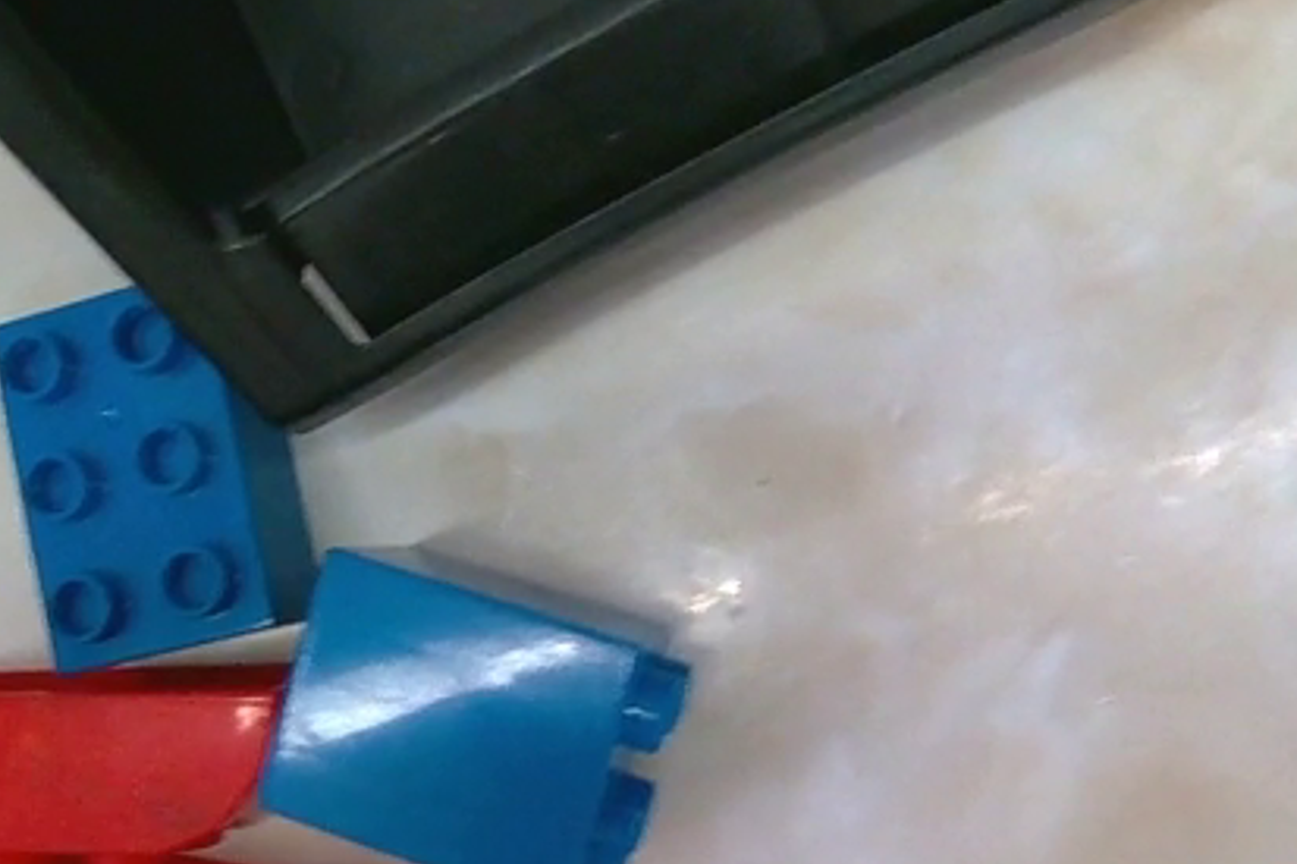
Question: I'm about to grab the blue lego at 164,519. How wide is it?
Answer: around 3.5 cm

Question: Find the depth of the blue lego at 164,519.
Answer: around 15.9 cm

